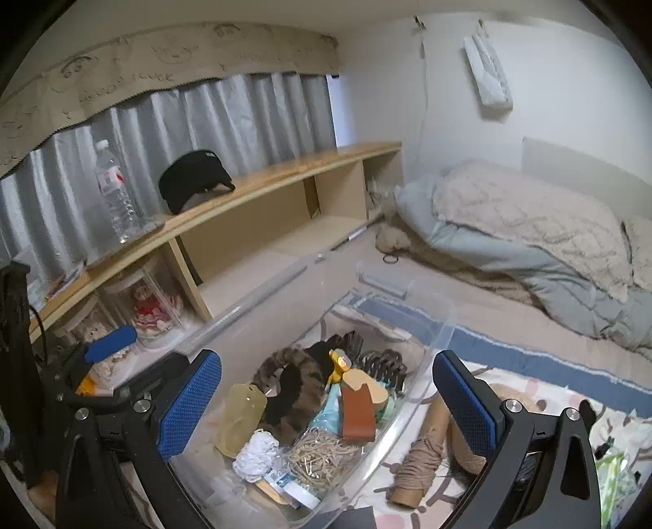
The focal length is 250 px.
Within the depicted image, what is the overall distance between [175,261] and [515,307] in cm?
83.8

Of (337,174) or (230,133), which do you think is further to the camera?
(337,174)

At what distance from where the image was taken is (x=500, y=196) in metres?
0.567

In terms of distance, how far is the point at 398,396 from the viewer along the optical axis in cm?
39.3

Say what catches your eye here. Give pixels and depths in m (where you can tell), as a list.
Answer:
- yellow case [241,415]: 0.298 m
- twine spool [420,456]: 0.277 m
- leopard fur headband [285,366]: 0.410 m
- clear plastic bin [432,350]

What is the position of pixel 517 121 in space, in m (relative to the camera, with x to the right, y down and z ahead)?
(0.720, -0.604, 0.609)

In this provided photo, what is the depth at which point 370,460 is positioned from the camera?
17.4 centimetres

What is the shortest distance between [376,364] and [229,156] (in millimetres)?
791

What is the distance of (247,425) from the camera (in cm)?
29.5

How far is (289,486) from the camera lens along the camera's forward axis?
0.224m

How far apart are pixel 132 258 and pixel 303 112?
0.890 metres

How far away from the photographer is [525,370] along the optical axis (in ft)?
1.205

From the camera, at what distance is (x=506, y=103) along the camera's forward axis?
548 mm

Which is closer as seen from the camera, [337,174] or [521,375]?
[521,375]

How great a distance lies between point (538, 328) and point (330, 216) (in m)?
0.890

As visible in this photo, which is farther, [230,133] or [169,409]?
[230,133]

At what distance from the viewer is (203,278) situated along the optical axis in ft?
2.533

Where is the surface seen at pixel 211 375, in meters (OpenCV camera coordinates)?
(-0.052, 0.043, 0.098)
